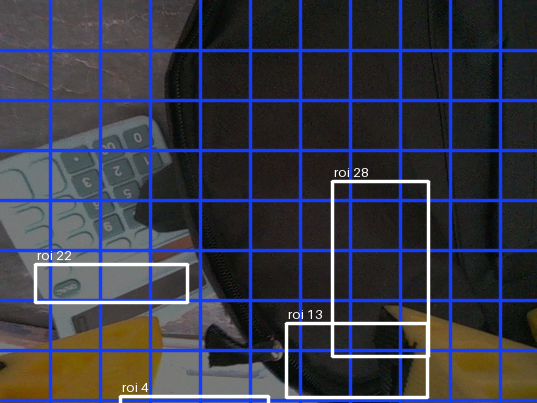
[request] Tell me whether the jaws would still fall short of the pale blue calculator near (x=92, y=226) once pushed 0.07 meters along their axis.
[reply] yes
